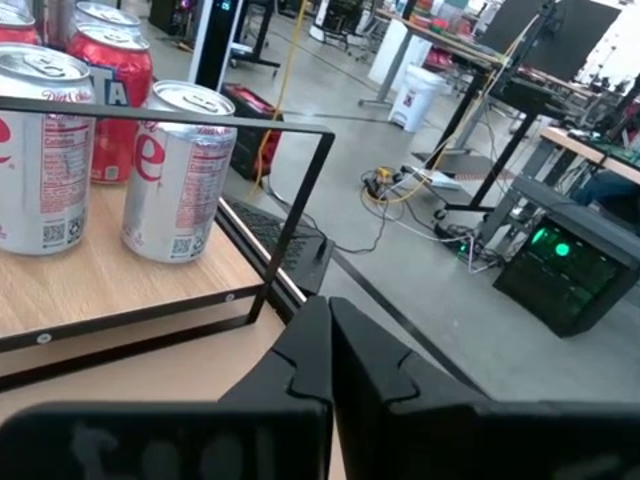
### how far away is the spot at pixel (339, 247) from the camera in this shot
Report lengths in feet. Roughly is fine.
8 feet.

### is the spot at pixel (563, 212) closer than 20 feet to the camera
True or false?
True.

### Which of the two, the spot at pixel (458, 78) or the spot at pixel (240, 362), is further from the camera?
The spot at pixel (458, 78).

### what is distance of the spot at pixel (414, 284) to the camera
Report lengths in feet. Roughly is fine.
8 feet.

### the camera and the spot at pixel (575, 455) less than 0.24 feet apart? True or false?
True.

